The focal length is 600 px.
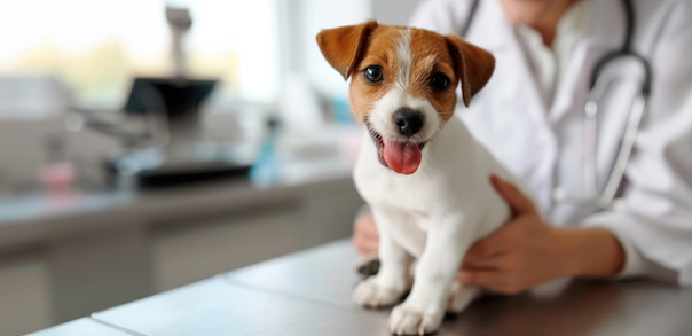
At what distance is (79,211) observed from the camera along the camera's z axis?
1160 millimetres

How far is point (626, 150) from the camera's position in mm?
904

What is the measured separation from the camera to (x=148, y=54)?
217 centimetres

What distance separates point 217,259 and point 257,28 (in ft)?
4.34

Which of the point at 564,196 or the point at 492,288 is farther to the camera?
the point at 564,196

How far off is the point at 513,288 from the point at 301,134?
1.65m

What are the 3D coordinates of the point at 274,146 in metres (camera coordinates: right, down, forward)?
(-0.25, -0.07, 2.06)

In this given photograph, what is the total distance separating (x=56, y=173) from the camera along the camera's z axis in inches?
59.5

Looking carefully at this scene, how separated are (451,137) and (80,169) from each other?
133 cm

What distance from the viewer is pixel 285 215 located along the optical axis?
1609 millimetres

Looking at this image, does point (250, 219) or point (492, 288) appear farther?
point (250, 219)

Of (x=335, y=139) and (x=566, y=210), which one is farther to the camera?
(x=335, y=139)

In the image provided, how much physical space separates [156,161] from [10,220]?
17.3 inches

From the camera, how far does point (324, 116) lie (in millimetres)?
2392

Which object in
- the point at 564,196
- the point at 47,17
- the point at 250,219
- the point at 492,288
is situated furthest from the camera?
the point at 47,17

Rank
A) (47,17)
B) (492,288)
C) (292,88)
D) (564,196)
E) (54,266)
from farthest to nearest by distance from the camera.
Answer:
(292,88), (47,17), (54,266), (564,196), (492,288)

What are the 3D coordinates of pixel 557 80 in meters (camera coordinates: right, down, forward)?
(0.34, -0.14, 0.98)

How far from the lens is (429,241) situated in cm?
59

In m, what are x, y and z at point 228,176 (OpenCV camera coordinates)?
(-0.30, 0.02, 1.55)

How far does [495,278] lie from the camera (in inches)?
26.2

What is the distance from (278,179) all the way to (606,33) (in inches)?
35.8

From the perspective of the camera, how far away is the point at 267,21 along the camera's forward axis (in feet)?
8.37

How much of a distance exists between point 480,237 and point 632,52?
1.56 ft
